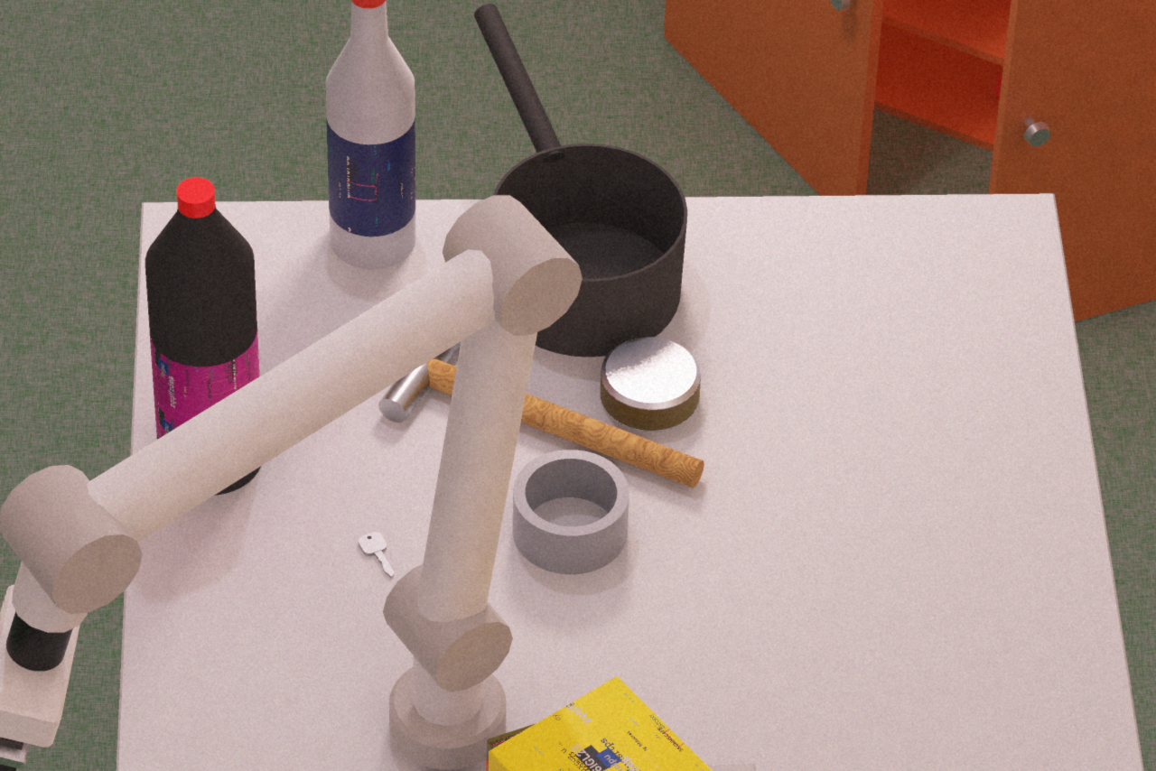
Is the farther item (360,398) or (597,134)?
(597,134)

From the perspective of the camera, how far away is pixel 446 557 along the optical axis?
3435mm

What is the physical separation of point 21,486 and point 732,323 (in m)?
0.968

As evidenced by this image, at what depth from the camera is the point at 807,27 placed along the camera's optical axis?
495.6cm

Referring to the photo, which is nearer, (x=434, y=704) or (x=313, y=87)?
(x=434, y=704)

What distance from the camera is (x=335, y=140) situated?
386.9cm

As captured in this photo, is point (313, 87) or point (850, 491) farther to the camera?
point (313, 87)

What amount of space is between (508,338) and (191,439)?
10.61 inches

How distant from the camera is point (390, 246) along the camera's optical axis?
3.947 meters

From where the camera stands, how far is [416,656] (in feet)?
11.495

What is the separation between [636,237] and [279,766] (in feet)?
2.178

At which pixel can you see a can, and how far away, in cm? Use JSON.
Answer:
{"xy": [650, 384], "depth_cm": 382.4}

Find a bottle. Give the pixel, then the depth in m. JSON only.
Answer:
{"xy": [200, 311], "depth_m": 3.616}

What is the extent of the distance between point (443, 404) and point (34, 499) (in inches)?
31.10

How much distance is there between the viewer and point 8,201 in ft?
16.598

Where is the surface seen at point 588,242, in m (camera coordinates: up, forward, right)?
(0.126, 3.985, 0.009)

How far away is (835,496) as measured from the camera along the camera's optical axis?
3.788m

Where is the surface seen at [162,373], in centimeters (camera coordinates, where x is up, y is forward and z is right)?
(1.0, 368.8, -33.9)

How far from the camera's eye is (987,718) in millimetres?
3625
